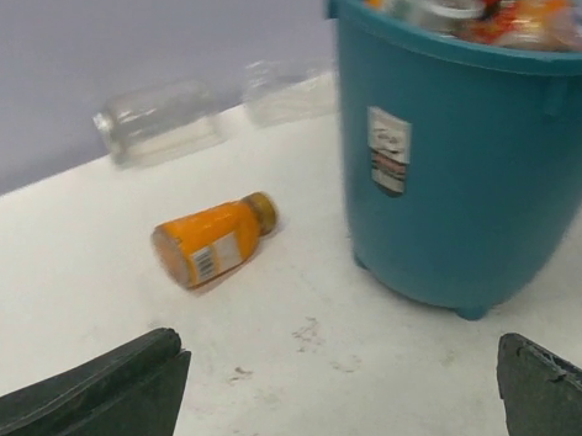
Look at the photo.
The estimated distance from the bin at (483, 126) to the orange bottle at (204, 243) is 28 centimeters.
Width-wise, the orange bottle at (204, 243) comes in at 6 centimeters.
The longest visible dimension of the orange bottle at (204, 243) is 12 centimeters.
